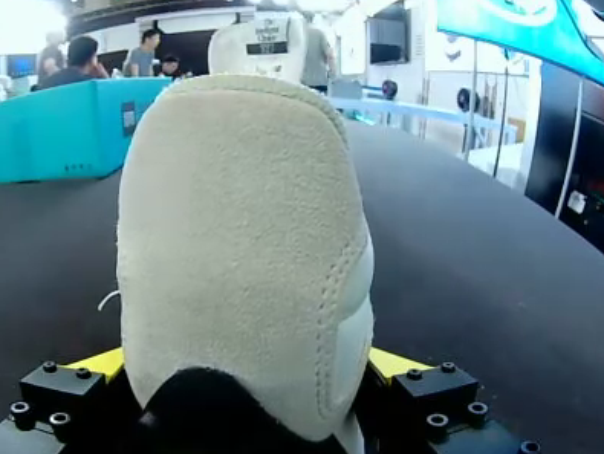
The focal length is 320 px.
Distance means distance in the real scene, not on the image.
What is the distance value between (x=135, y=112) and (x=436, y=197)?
48.2 centimetres

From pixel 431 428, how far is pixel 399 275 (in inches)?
6.71

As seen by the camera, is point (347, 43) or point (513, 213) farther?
point (347, 43)

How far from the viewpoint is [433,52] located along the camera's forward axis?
403.4cm

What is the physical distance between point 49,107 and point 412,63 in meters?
5.478

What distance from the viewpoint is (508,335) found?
165 mm

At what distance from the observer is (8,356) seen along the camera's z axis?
10.8cm

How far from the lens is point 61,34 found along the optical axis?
430.0 cm

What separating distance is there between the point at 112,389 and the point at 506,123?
3.459 metres

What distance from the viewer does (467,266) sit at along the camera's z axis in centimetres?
23.9

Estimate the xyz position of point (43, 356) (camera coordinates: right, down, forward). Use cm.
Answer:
(-13.0, 6.9, 11.7)

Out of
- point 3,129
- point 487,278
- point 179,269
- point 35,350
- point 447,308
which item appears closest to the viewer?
point 179,269

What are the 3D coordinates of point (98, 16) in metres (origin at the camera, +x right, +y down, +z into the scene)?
(-3.822, -4.263, 4.443)

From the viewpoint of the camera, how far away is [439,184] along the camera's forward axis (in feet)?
1.454

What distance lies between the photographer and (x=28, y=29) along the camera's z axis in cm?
362.4

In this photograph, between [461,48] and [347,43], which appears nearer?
[461,48]

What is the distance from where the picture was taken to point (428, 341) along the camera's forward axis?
0.163 meters
